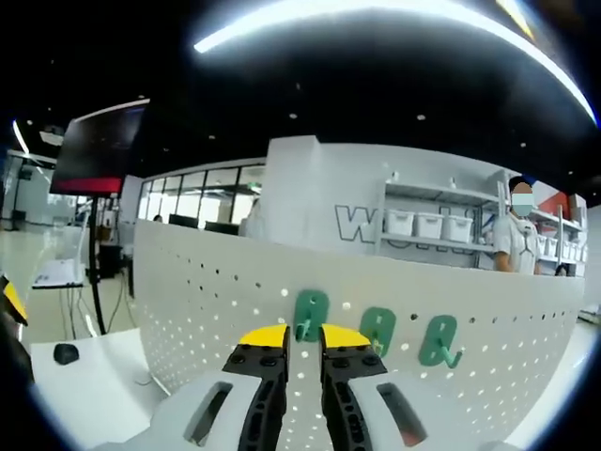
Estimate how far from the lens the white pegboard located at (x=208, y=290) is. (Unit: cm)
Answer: 19.1 centimetres
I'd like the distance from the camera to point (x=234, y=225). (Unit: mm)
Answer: 3190 millimetres
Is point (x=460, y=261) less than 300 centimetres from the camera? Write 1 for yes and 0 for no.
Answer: 1
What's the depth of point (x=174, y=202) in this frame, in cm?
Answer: 430.8 centimetres
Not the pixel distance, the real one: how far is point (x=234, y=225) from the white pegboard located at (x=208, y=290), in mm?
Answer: 3186 millimetres
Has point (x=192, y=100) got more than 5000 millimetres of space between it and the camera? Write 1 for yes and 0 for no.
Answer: 0
